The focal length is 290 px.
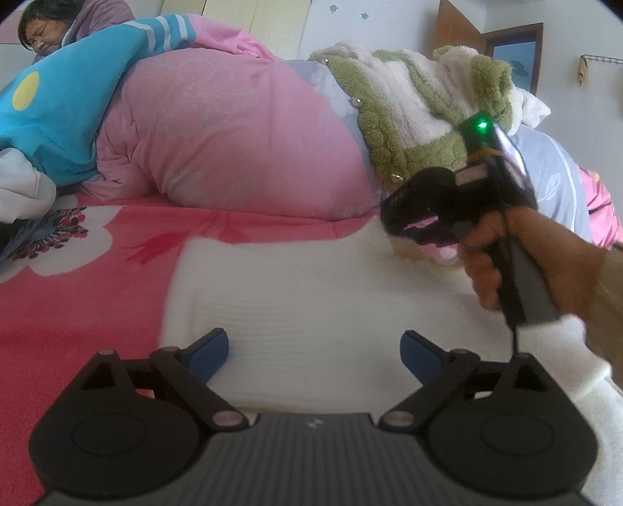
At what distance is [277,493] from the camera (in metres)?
0.038

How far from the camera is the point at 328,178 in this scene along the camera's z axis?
37.3 cm

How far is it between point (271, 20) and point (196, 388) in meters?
2.237

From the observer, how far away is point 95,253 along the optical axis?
22.5cm

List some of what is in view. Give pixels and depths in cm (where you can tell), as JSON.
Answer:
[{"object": "blue cushion", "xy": [58, 109]}, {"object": "brown door", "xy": [460, 35], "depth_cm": 157.4}, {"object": "cream-white knitted garment", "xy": [331, 288]}, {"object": "red flowered blanket", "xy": [78, 311], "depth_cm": 15.8}, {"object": "bulky pink quilt", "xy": [233, 148], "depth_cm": 31.5}, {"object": "green-and-cream fleece coat", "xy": [421, 109], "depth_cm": 35.3}]

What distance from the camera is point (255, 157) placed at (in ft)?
1.067

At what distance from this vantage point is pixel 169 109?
28.6cm

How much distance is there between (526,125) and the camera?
0.403 metres

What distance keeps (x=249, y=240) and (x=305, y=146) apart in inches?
5.64

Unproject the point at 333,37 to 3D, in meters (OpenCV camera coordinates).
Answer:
(0.159, -1.729, 1.711)

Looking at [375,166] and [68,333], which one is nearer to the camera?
[68,333]

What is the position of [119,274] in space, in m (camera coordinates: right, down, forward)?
(-0.164, 0.008, 0.208)

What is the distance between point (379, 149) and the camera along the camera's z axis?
0.385 metres

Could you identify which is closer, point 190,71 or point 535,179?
point 190,71

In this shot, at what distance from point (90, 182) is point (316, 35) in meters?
2.115

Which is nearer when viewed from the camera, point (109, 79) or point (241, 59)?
point (109, 79)

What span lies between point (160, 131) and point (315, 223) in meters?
0.235

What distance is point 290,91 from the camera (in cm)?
35.0
